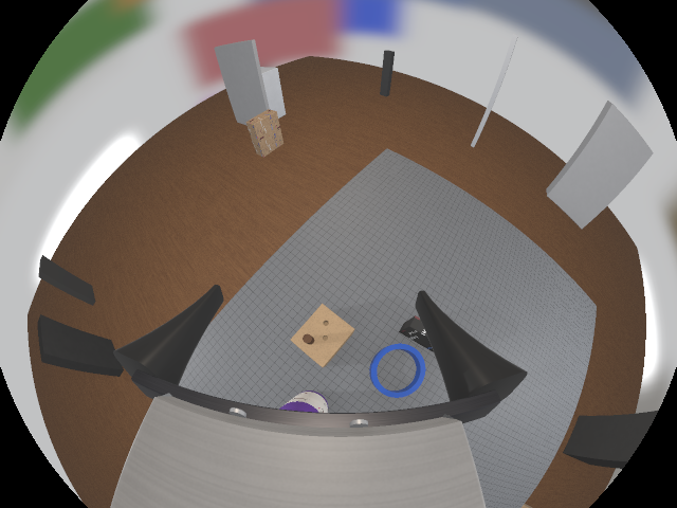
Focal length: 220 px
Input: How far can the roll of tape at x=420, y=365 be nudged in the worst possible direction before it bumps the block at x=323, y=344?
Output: 56 mm
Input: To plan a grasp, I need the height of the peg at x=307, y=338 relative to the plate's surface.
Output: 30 mm
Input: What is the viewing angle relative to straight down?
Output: 27°
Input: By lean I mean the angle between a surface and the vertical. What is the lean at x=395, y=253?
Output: 90°
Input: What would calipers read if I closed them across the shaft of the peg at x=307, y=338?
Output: 13 mm
